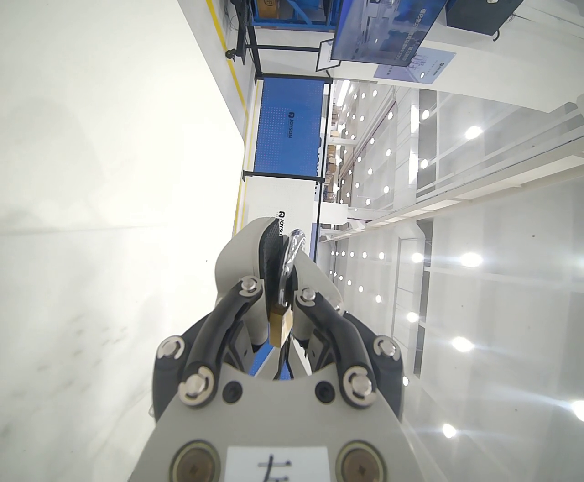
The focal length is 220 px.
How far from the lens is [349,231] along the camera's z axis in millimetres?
8108

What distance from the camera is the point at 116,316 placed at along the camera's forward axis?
8.20 inches

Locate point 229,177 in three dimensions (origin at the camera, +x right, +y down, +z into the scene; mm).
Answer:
(-125, -145, 498)

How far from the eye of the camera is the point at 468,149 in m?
4.389

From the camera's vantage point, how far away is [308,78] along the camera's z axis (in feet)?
10.253

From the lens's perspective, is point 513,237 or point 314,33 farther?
point 513,237

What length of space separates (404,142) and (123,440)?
23.587ft

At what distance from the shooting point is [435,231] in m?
5.602

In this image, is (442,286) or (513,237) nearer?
(513,237)

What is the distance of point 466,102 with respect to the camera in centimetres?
425.6

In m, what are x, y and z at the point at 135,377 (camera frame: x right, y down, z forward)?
(-0.179, 0.164, 0.250)

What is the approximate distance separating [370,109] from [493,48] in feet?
14.466

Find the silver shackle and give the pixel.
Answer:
[292, 252]

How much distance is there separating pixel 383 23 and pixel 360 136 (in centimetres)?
576.6

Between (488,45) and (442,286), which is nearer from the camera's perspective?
(488,45)

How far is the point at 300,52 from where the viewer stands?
274.7cm

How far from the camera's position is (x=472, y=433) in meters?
4.373

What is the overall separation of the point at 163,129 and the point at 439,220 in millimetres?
6702
